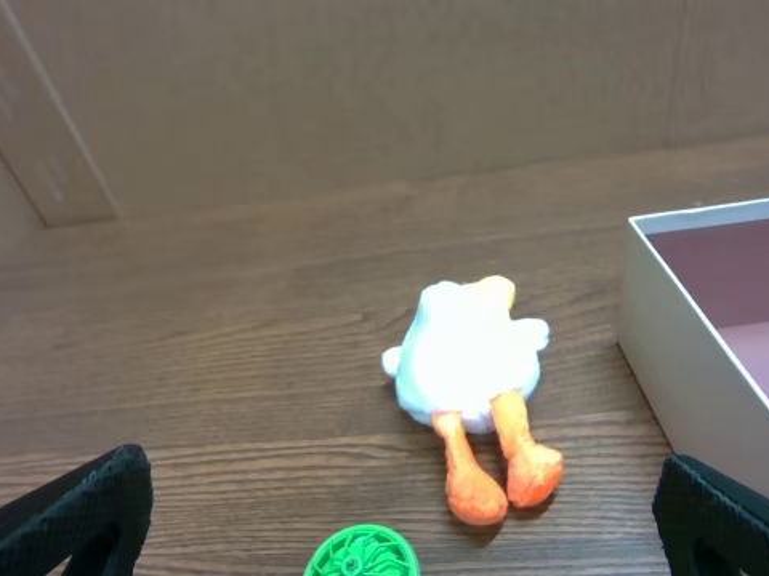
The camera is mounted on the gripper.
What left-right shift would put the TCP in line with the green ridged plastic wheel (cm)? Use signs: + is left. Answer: 1.7
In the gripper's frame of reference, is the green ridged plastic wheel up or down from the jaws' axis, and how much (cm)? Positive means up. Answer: -12.9
